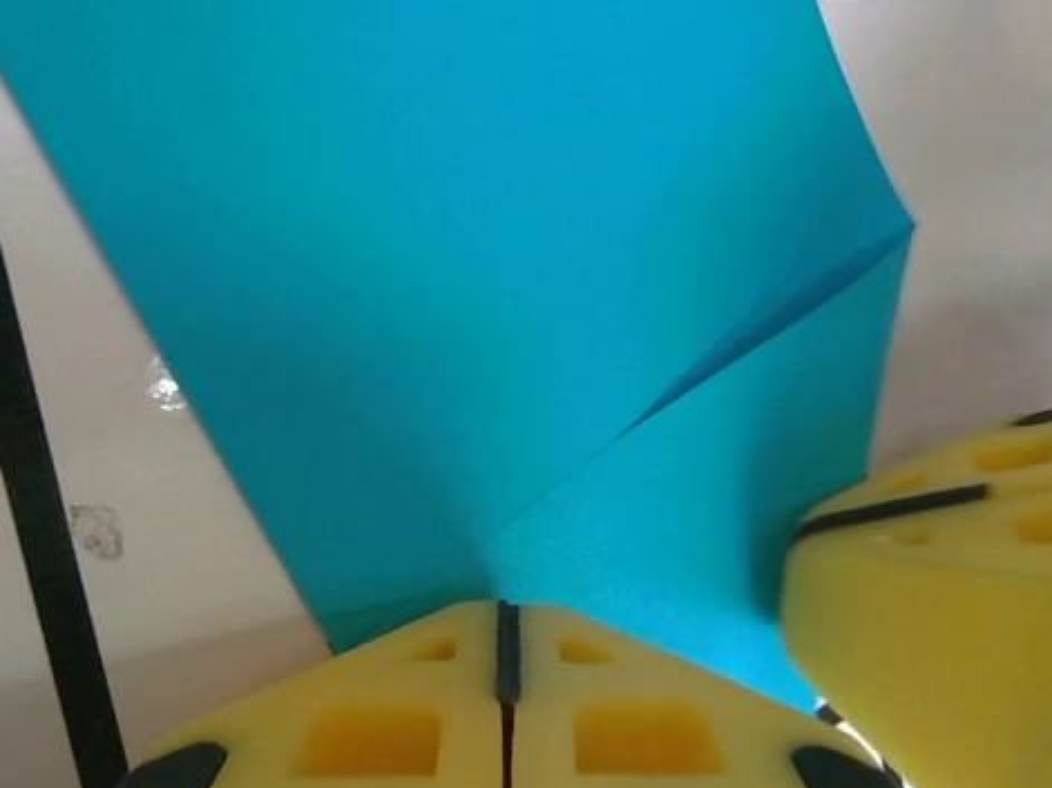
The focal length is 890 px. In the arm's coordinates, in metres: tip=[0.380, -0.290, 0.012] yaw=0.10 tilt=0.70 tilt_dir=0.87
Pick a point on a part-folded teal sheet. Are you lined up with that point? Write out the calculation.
Part-folded teal sheet: pixel (434, 97)
Spot straight below the gripper: (494, 639)
Gap right in the image: about -0.007 m
Gap up in the image: about 0.058 m
Image right, in the arm's axes = (cos(yaw), sin(yaw)) = (cos(0.10), sin(0.10)) = (0.995, 0.100)
Image up, in the arm's axes = (-sin(yaw), cos(yaw)) = (-0.100, 0.995)
Move = gap right * image right + gap up * image up = -0.007 * (0.995, 0.100) + 0.058 * (-0.100, 0.995) = (-0.013, 0.057) m
Target = tip + move = (0.380, -0.290) + (-0.013, 0.057) = (0.367, -0.233) m
Length of the move = sqrt((-0.013)^2 + 0.057^2) = 0.058 m
Lined up (within 0.02 m)? 0.058 >= 0.02, so no
